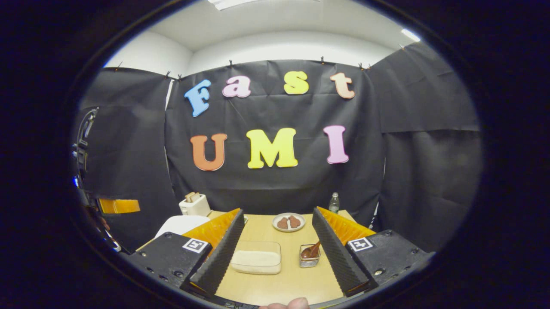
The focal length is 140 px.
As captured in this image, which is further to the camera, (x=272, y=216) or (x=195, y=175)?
(x=195, y=175)

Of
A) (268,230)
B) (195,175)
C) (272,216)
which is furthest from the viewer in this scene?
(195,175)

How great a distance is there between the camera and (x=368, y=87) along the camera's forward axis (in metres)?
0.94

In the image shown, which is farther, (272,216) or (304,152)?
(304,152)

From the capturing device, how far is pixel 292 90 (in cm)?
99.4

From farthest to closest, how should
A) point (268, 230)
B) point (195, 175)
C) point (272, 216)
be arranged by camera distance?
point (195, 175), point (272, 216), point (268, 230)

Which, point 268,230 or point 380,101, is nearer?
point 268,230

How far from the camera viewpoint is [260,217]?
827mm

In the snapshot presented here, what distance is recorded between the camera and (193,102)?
922mm

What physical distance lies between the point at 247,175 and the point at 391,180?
44.29 inches

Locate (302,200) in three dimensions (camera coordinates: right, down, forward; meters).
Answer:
(0.204, 0.384, 0.943)

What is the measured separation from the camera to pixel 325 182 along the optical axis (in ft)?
3.09

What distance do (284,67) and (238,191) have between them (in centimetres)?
123.6

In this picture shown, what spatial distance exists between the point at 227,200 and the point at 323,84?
4.377ft

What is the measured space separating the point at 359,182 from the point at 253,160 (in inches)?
33.69

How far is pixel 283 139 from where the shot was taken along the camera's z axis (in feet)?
3.24

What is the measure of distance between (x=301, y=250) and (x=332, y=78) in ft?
4.60

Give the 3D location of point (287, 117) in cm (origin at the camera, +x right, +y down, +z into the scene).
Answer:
(9.3, -31.3, 99.7)

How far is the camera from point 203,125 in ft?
3.14

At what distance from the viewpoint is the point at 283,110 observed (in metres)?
1.00

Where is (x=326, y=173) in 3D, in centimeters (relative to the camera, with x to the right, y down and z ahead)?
(37.4, 15.8, 94.5)

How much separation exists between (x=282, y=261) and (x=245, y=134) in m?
0.92

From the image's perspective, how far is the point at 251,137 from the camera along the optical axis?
0.98 m
